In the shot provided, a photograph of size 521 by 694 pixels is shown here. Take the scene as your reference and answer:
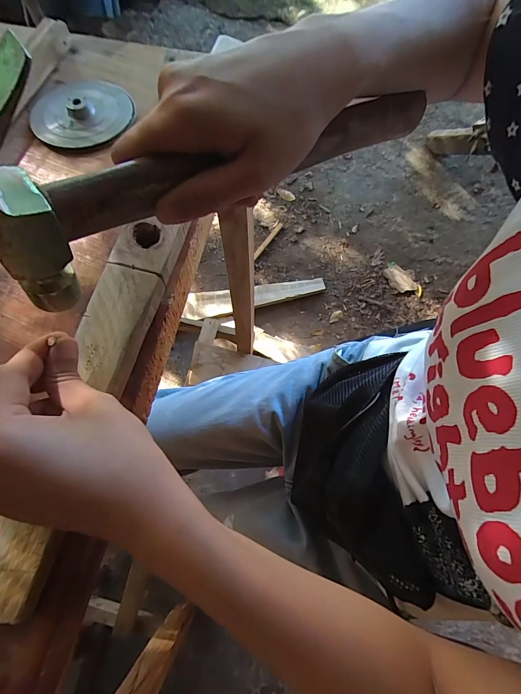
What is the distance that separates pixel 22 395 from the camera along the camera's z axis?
0.16 meters

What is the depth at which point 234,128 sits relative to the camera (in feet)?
0.50

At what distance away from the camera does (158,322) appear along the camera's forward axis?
24.0cm

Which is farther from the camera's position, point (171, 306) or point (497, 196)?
point (497, 196)

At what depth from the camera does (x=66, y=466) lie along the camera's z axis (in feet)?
0.48

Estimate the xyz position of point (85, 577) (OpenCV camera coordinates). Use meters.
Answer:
(-0.105, 0.138, 0.195)

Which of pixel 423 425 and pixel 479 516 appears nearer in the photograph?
pixel 479 516

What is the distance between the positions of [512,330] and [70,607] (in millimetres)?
291

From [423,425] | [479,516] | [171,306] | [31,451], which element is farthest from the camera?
[423,425]

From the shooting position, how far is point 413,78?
0.794 ft

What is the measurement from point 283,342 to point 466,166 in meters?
1.06

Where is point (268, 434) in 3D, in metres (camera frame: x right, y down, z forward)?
(0.010, 0.113, 0.421)

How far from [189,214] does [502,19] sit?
0.24m

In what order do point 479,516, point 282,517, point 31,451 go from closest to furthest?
point 31,451 < point 479,516 < point 282,517

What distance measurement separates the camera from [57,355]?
7.35 inches

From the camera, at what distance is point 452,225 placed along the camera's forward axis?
4.259 feet

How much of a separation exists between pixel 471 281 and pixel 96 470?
236mm

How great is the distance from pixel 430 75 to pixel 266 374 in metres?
0.35

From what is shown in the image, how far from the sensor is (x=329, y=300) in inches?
49.44

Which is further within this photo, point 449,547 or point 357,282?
point 357,282

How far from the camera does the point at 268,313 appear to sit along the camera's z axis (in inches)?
48.55

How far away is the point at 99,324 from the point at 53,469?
10.5 centimetres

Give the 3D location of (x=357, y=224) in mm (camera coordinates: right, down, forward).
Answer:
(390, -491, 1306)
